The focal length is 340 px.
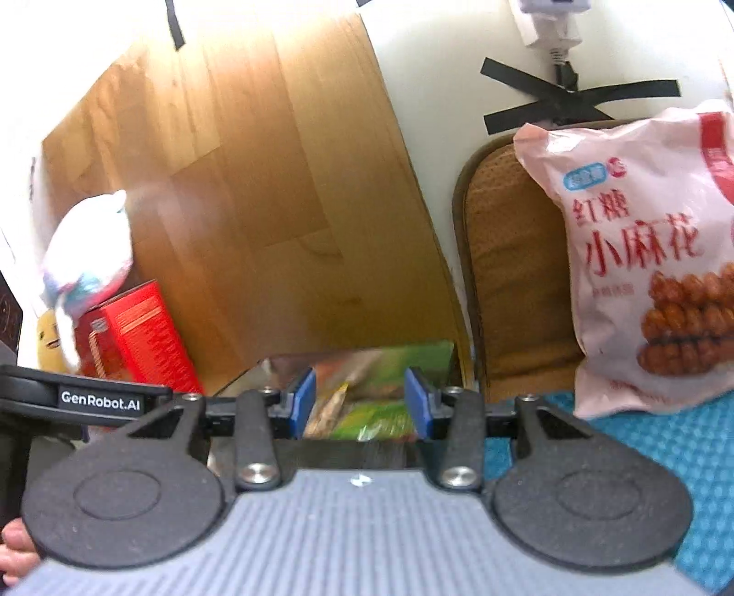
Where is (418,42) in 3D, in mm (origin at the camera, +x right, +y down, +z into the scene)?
(45, -200, 213)

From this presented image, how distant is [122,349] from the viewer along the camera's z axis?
30.8cm

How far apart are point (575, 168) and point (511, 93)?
0.087 meters

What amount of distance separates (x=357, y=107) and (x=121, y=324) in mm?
327

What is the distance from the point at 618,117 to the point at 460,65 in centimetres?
13.4

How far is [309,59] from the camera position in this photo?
231 millimetres

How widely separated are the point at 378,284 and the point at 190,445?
23.5 cm

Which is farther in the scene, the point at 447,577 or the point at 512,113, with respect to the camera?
the point at 512,113

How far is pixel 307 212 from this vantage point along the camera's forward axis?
27.8 cm

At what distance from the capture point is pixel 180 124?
0.291 meters

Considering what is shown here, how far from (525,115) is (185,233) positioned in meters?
0.345

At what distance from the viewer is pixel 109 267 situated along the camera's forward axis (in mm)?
307

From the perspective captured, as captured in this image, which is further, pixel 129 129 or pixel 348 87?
pixel 129 129

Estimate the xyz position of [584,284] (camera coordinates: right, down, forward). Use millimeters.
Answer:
(146, -7, 190)

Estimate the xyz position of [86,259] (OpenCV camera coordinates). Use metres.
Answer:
(-0.296, -0.040, 0.280)

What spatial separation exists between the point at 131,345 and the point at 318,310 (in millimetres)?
222

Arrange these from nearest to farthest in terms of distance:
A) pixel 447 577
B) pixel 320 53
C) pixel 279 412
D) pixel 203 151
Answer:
pixel 447 577 → pixel 279 412 → pixel 320 53 → pixel 203 151

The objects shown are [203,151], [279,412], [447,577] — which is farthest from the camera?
[203,151]

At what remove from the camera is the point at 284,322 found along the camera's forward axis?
336mm

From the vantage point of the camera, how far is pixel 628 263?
158mm

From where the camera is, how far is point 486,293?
0.841ft

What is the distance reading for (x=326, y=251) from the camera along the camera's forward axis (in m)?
0.288
